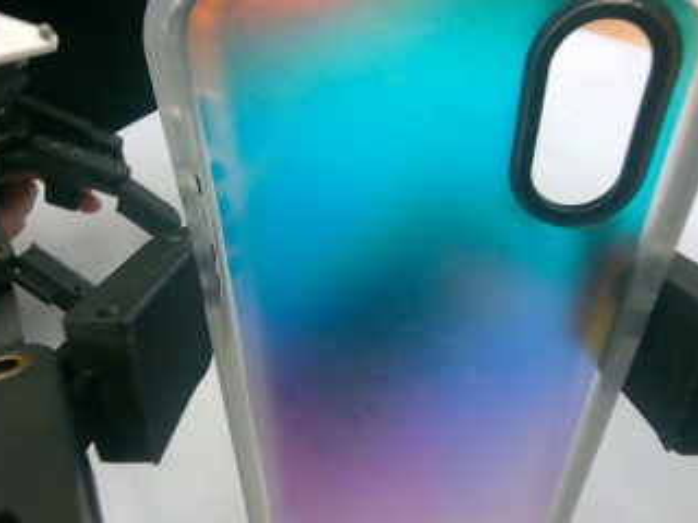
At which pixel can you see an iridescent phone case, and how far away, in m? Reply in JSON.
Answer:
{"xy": [413, 271], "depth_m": 0.077}

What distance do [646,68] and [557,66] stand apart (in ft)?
0.209

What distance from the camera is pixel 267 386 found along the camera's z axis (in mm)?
87

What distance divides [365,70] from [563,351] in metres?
0.058

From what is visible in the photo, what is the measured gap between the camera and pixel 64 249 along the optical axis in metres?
0.385

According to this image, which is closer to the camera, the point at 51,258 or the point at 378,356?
the point at 378,356

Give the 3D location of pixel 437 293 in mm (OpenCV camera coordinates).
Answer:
(15, 5, 78)

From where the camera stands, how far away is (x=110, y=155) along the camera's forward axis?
27.3 cm

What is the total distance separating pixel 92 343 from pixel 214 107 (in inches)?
1.42

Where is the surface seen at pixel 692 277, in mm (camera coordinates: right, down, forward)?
(57, 3, 76)

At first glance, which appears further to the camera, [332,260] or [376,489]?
[376,489]

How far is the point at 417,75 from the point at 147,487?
25.6 centimetres

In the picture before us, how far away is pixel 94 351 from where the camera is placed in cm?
6.5

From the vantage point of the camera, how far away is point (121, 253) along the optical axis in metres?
0.364

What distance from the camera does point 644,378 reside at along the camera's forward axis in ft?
0.266

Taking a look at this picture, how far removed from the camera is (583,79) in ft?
1.170

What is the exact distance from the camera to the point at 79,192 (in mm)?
277
